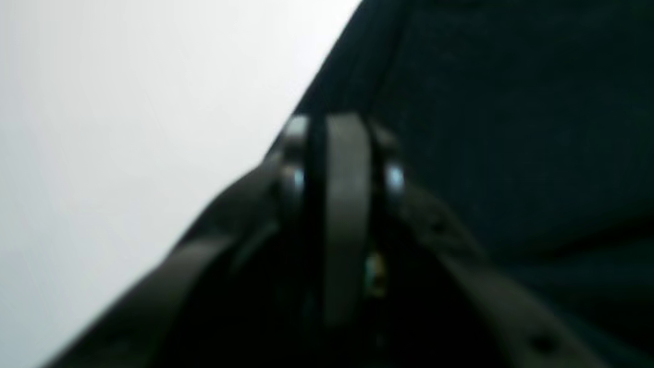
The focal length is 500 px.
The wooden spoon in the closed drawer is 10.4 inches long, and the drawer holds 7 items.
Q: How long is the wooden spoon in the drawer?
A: The wooden spoon is 10.4 inches long.
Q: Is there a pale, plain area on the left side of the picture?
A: Yes, the upper left is a plain, pale area.
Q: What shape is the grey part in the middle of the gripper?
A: A narrow upright rectangle
Q: Compute the depth of pixel (500, 48) in camera coordinates.
A: 157 mm
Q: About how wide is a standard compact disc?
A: A standard compact disc is about 12 centimetres across.
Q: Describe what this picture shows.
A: It is a dim, blurry close-up of a dark gripper in front of a very dark surface, with a plain pale area to the left.
